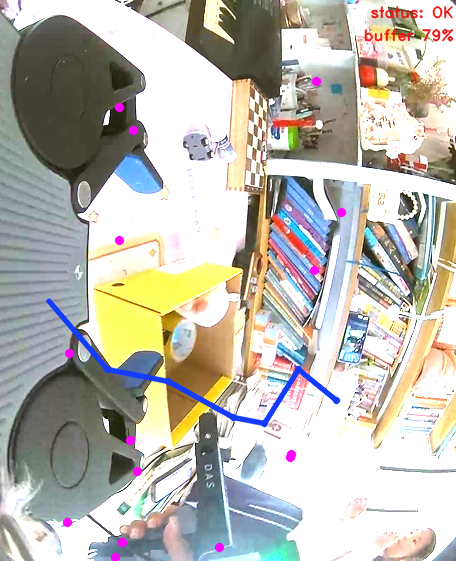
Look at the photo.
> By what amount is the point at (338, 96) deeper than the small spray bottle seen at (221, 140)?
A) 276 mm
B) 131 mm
A) 276 mm
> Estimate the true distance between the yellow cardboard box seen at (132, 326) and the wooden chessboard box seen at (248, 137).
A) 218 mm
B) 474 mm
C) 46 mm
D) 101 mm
B) 474 mm
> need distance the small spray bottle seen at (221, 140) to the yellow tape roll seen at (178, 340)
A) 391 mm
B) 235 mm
A) 391 mm
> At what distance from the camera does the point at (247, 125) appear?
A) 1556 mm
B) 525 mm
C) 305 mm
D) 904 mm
B) 525 mm
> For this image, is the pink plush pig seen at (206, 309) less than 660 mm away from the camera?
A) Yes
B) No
A) Yes
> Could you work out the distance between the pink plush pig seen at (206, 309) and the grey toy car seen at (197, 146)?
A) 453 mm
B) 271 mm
B) 271 mm
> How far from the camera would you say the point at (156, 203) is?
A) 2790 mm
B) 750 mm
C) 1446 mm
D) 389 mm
D) 389 mm
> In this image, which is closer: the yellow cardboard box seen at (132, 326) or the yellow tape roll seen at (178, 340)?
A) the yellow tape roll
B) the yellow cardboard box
B) the yellow cardboard box
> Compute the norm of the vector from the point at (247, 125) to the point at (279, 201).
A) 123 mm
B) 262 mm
B) 262 mm
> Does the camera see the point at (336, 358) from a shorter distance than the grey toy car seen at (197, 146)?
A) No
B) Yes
A) No
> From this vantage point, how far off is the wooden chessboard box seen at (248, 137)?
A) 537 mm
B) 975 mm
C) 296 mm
A) 537 mm
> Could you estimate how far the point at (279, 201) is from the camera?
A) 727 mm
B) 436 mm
A) 727 mm
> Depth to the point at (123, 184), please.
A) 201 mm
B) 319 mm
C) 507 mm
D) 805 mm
B) 319 mm
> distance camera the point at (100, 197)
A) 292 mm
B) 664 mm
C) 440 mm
A) 292 mm
